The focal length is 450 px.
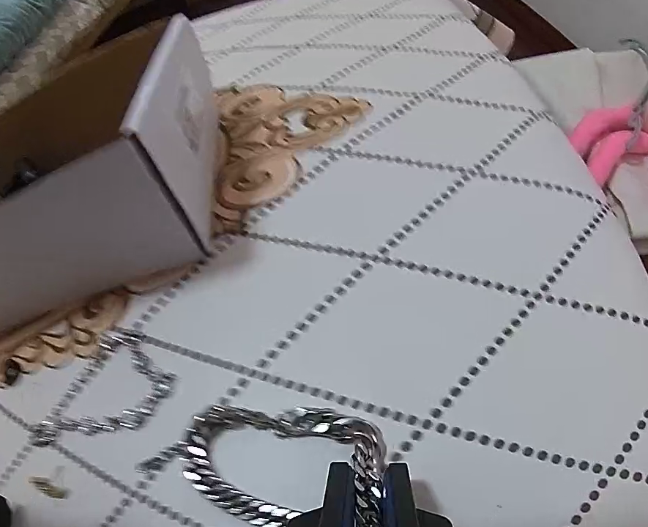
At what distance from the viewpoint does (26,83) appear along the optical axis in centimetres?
57.4

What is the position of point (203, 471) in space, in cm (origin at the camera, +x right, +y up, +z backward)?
(-4.2, -6.8, -13.7)

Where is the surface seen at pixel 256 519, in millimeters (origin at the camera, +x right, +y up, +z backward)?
(-23, -78, -124)

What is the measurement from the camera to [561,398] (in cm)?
12.7

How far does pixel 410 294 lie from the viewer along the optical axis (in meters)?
0.161

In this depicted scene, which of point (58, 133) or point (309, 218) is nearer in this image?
point (309, 218)

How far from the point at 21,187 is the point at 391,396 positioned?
26.9cm

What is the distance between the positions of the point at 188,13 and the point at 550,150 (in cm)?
202.0

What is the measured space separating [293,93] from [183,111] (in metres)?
0.089

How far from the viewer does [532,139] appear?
200 mm

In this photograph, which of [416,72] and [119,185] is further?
[416,72]

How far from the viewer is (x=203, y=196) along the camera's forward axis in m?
0.198

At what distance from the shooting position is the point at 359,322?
159mm

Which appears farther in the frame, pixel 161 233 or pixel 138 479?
pixel 161 233

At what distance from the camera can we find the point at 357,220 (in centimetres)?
18.7

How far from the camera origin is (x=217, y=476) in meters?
0.135

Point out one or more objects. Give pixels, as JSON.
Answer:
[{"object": "thick silver chain bracelet", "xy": [254, 450]}]

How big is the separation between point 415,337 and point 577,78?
68.1 cm
